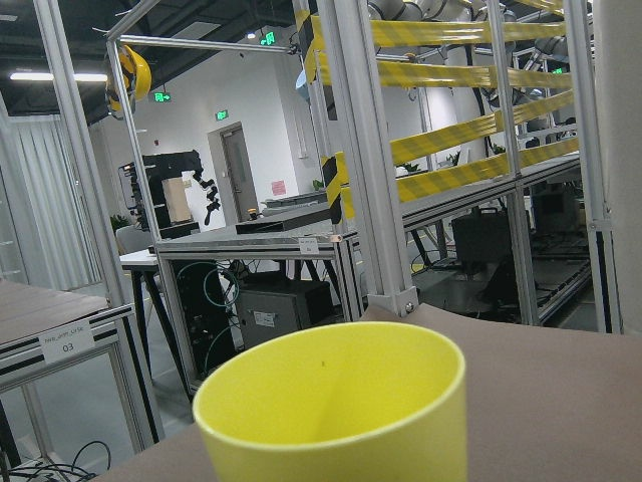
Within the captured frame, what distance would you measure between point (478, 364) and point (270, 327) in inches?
70.55

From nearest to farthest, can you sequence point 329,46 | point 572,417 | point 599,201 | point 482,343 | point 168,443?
point 572,417
point 168,443
point 482,343
point 329,46
point 599,201

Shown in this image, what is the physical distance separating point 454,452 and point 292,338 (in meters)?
0.066

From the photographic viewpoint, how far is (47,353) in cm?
75.9

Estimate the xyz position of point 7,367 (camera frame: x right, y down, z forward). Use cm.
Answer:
(-48.3, 19.1, 71.4)

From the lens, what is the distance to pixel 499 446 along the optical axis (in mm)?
229

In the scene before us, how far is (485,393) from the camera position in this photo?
278 millimetres

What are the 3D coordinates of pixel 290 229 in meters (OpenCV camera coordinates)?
(-0.111, -0.048, 1.679)

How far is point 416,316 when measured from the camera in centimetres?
40.1

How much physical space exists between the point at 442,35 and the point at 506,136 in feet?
1.912

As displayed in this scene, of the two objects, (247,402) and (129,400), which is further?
(129,400)

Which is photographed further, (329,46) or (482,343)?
(329,46)

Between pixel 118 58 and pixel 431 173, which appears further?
pixel 118 58

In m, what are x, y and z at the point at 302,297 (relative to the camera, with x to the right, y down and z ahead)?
(-0.077, 0.225, 1.909)

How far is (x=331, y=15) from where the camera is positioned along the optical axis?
1.294 ft

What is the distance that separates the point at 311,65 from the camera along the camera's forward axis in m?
1.257

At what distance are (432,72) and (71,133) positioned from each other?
1278 millimetres

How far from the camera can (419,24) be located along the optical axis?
5.334ft

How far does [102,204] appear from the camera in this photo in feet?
2.784

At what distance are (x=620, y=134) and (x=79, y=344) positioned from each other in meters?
0.980

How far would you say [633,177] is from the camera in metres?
0.770

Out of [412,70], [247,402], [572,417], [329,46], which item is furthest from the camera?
[412,70]

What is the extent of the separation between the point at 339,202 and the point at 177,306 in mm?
1206
